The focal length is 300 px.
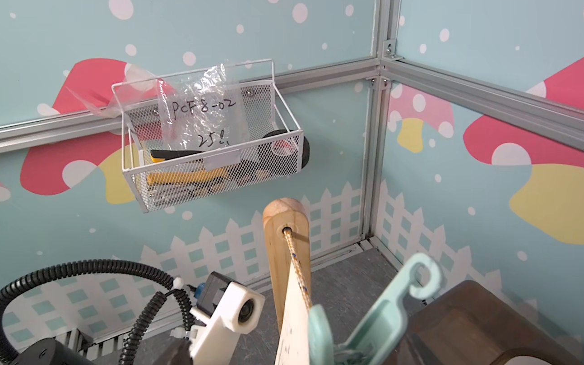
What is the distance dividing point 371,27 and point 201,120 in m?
0.37

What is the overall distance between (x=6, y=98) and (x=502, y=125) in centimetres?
70.8

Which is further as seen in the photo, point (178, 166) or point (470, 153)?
point (470, 153)

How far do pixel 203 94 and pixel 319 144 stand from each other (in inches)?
11.36

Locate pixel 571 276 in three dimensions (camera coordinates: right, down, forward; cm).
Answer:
(37.5, 11.8, 40.4)

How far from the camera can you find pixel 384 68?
608 mm

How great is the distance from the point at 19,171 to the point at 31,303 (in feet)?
0.88

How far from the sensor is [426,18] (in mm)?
525

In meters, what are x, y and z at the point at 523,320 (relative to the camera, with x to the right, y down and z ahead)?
(0.283, 0.158, 0.367)

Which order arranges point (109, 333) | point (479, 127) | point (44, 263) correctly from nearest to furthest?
1. point (479, 127)
2. point (44, 263)
3. point (109, 333)

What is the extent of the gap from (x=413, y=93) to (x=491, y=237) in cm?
27.8

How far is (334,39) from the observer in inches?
22.55

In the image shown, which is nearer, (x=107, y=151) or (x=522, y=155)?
(x=522, y=155)

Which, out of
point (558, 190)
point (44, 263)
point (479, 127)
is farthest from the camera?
point (44, 263)

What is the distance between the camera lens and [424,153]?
0.60m

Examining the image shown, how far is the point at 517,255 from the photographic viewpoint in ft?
1.53

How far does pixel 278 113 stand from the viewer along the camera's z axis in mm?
534

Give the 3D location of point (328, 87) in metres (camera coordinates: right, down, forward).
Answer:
(0.073, -0.176, 0.611)

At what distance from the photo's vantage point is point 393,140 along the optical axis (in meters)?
0.68

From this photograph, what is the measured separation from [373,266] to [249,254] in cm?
30.2

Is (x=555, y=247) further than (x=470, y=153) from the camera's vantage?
No

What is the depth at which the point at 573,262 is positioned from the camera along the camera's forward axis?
399 mm

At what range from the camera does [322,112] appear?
0.63m
